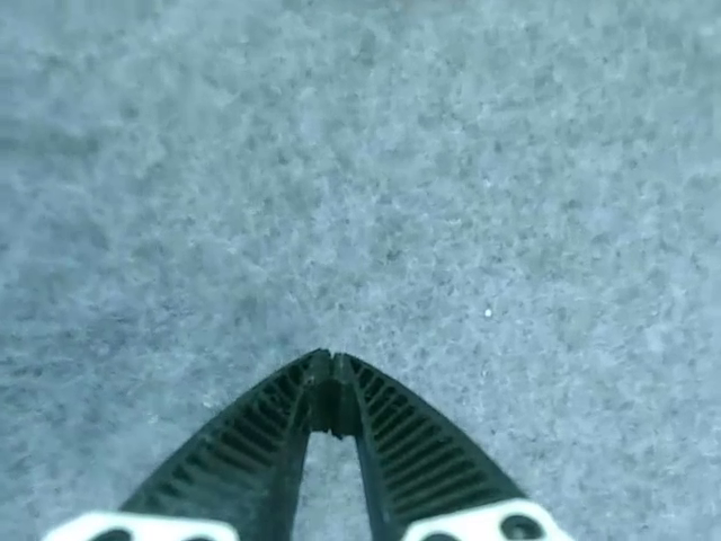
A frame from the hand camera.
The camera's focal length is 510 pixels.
In this image, the depth of the spot at pixel (x=116, y=124) is roughly 5.5 in.
From the spot at pixel (x=92, y=54) to the spot at pixel (x=412, y=417) it is 5.0 in.
The spot at pixel (x=237, y=468) lies at roughly 3.5 in from the camera.
From the lens, the spot at pixel (x=412, y=417) is about 4.1 in away.
The spot at pixel (x=350, y=210) has a depth from the camera of 5.6 in.
The spot at pixel (x=237, y=468) and the spot at pixel (x=646, y=275) are 4.8 in apart.
